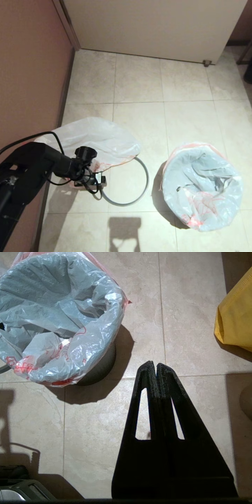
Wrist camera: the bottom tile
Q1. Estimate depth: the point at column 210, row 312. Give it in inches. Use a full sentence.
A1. The point at column 210, row 312 has a depth from the camera of 27.3 in.

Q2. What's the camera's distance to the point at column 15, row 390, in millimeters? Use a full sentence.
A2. From the lens, the point at column 15, row 390 is about 687 mm away.

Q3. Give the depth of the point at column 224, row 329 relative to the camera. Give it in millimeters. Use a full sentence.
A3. Relative to the camera, the point at column 224, row 329 sits at a depth of 634 mm.

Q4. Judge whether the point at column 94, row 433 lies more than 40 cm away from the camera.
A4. Yes

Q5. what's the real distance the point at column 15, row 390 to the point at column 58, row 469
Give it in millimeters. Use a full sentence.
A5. A string stretched from the point at column 15, row 390 to the point at column 58, row 469 would measure 264 mm.

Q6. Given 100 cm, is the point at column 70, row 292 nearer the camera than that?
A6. Yes

